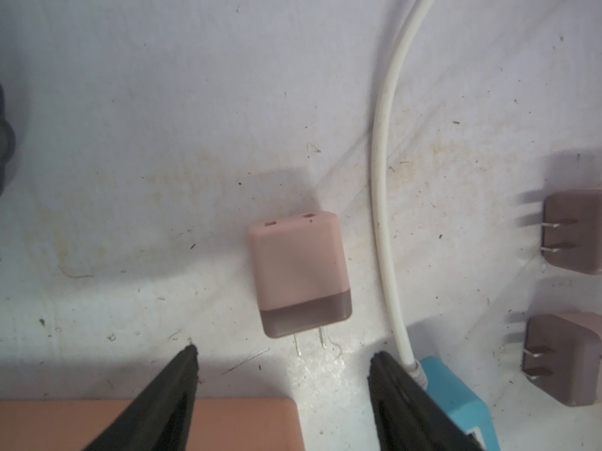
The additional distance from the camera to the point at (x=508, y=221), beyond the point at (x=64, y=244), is 1.8 inches.
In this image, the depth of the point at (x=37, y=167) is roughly 4.1 inches.
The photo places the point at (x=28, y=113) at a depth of 3.9 inches.
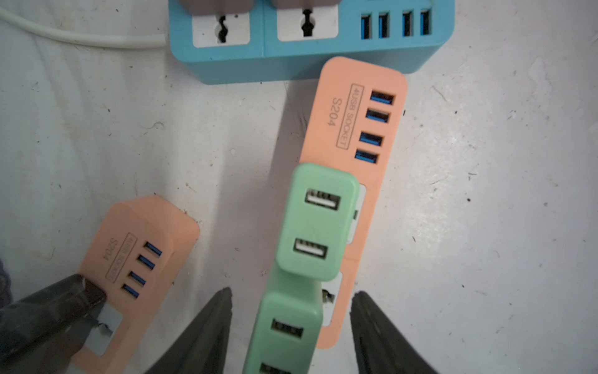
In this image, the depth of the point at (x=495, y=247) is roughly 5.8 inches.
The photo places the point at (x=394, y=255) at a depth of 6.0 inches.
